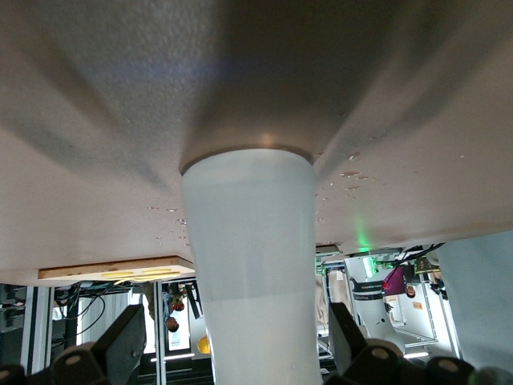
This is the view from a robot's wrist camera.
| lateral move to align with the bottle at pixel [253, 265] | right by 0.009 m |
